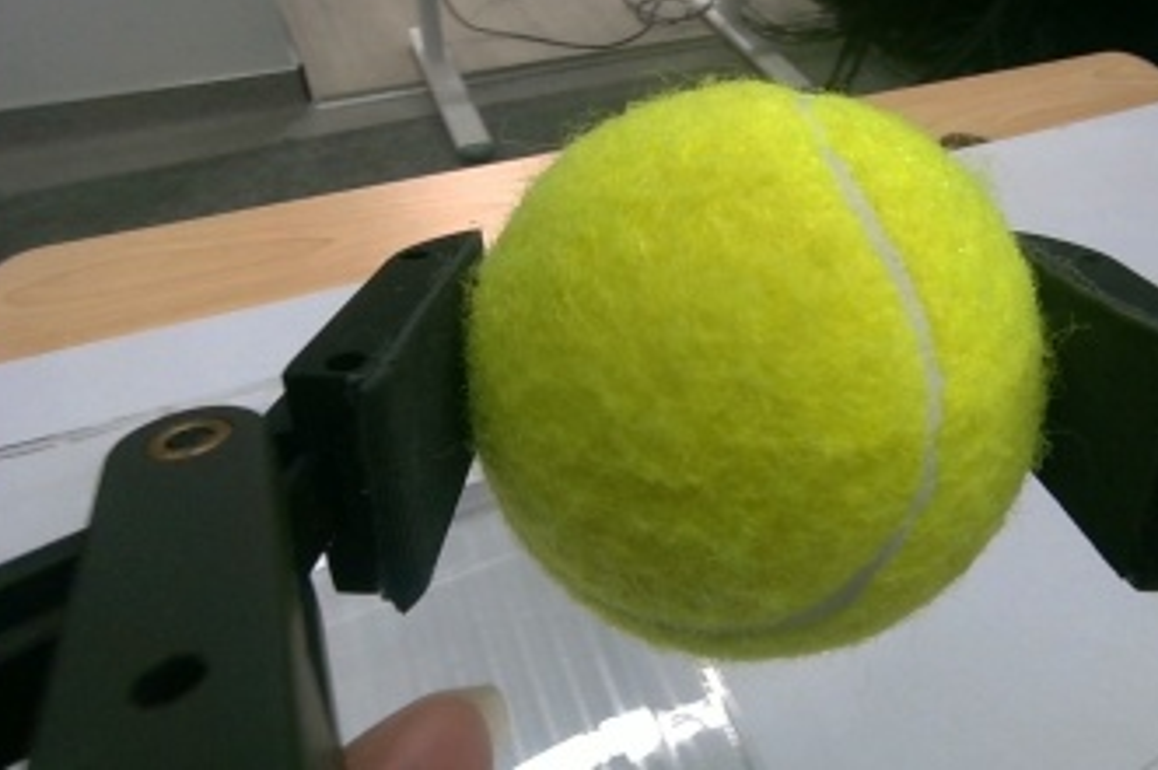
Q1. Please work out how wide the yellow-green tennis ball seen at column 757, row 341 is. Answer in inches.
A1. Roughly 2.6in.

Q2. From this vantage point, how far off is the yellow-green tennis ball seen at column 757, row 341, in inches?
A2. Roughly 2.9in.

